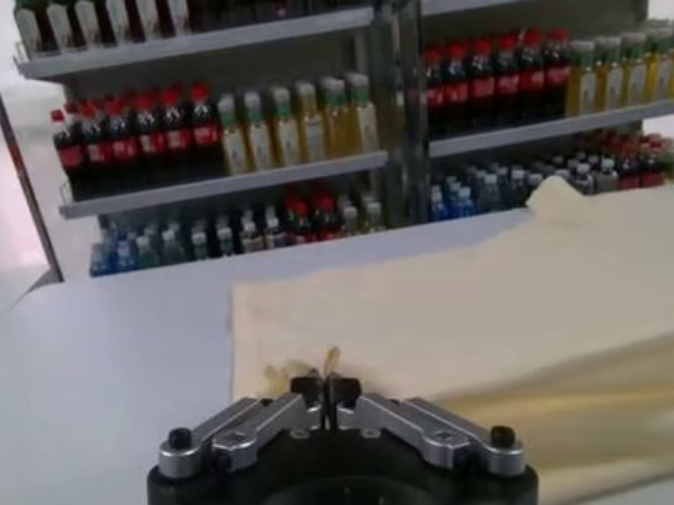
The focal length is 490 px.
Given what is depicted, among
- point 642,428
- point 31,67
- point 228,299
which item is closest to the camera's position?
point 642,428

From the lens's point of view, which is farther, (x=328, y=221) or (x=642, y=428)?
(x=328, y=221)

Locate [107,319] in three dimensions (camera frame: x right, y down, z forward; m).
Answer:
(-0.226, 0.065, 0.459)

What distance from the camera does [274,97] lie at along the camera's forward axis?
1.276 m

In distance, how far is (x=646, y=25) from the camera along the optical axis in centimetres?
154.0

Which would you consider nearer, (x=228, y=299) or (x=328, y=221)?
(x=228, y=299)

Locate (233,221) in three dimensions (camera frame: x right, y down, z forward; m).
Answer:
(-0.319, -0.095, 1.472)

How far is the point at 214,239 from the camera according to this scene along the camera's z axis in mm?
1405

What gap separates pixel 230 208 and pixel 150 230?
278 millimetres

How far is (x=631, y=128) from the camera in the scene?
1723 millimetres

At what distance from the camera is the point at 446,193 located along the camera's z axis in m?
1.505

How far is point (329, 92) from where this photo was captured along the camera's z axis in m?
1.299

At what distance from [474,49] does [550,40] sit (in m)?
0.218

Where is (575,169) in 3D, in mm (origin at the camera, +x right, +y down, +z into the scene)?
(710, -248, 1520)

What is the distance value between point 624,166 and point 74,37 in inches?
61.23

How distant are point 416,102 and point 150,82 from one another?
809mm

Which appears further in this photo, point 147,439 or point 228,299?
point 228,299

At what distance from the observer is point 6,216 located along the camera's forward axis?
73.88 inches

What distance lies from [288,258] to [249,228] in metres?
0.829

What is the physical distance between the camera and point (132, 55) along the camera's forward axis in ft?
3.840

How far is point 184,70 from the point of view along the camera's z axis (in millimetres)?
1456

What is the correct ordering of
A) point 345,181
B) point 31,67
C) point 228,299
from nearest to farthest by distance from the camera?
1. point 228,299
2. point 31,67
3. point 345,181

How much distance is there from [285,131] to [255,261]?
31.95 inches
